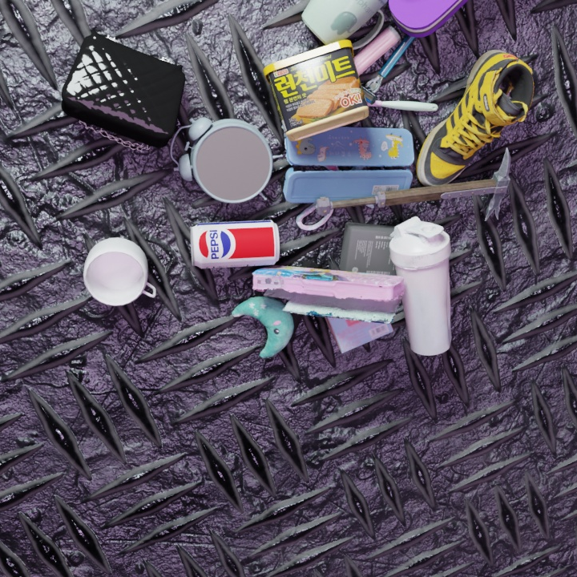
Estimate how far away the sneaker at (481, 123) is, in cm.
112.8
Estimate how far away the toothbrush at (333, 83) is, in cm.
110.5
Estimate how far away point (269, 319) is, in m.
1.198
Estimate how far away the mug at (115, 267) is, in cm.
112.0
